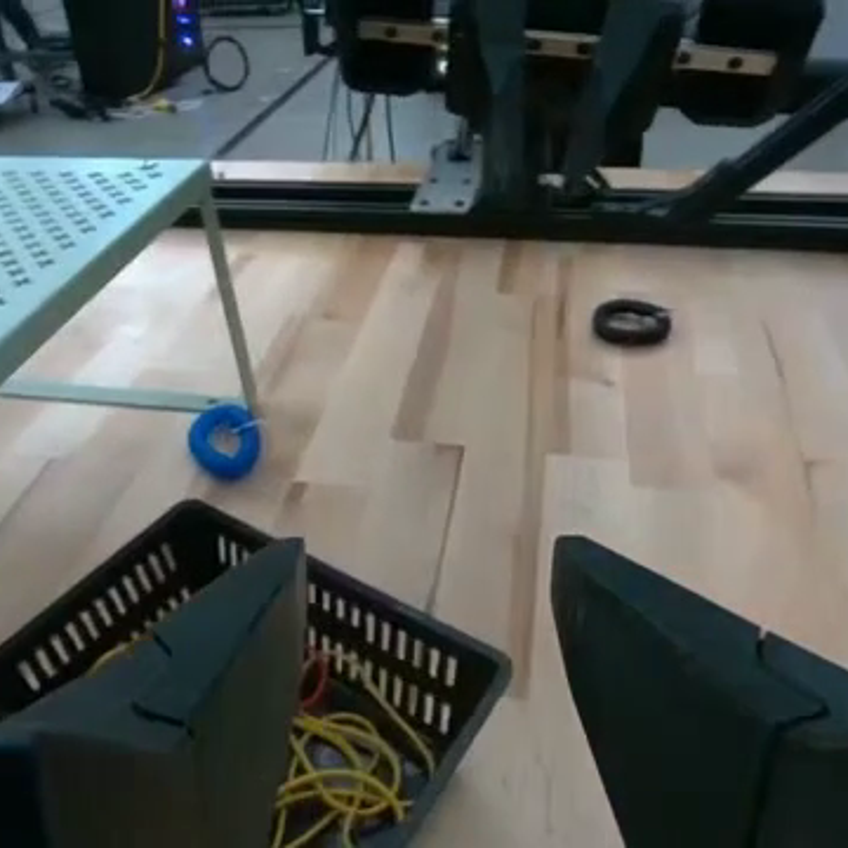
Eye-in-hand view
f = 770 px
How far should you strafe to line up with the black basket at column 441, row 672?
Right: 1.5cm.

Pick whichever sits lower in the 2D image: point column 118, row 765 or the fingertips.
Point column 118, row 765.

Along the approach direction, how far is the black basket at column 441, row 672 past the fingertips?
12.4cm.

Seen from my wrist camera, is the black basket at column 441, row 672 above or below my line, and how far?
Down: 11.4cm.

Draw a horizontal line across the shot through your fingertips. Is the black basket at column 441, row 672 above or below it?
Below.

